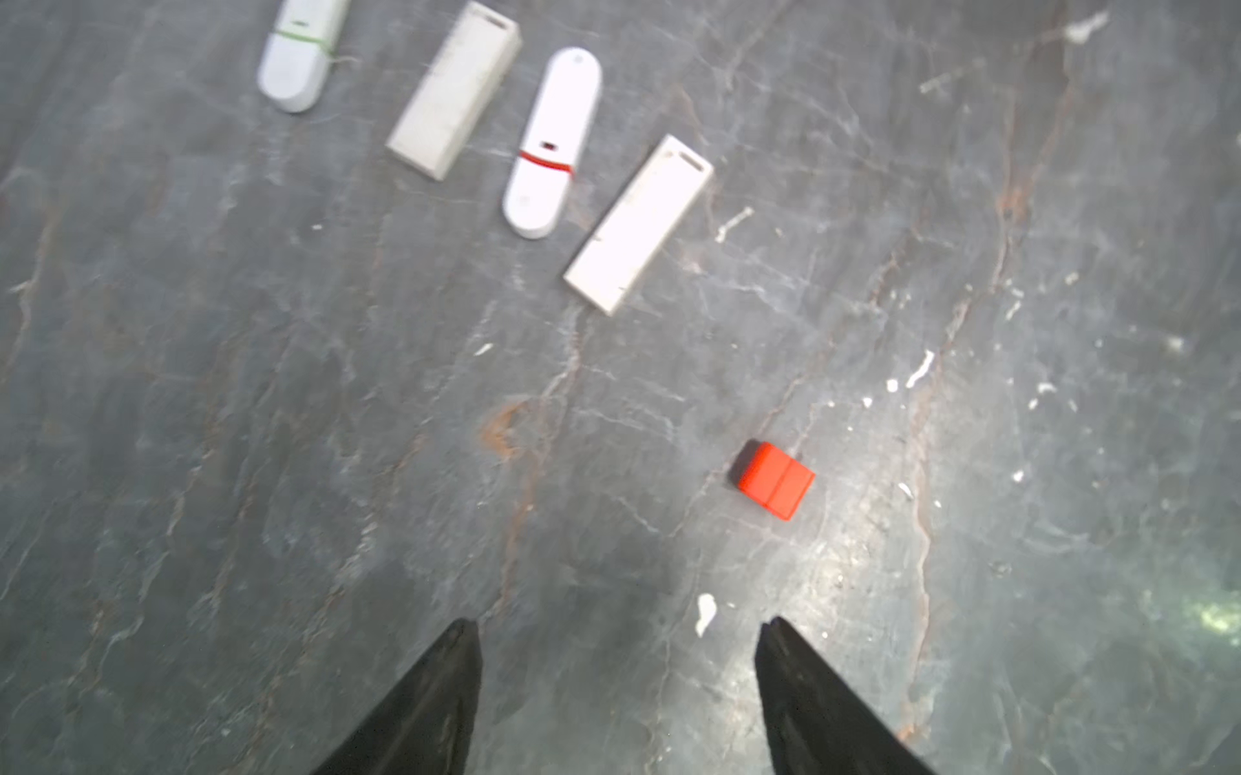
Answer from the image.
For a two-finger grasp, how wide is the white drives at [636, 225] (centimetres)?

Just about 2.0 centimetres.

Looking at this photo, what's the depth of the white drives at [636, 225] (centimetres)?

The white drives at [636, 225] sits about 13.9 centimetres away.

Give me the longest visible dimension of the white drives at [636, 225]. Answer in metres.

It measures roughly 0.057 metres.

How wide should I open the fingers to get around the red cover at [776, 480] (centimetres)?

Around 1.8 centimetres, I'd say.

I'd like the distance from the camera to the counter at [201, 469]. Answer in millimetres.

Somewhere near 143 millimetres.

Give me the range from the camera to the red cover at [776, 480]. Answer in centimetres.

12.9 centimetres.

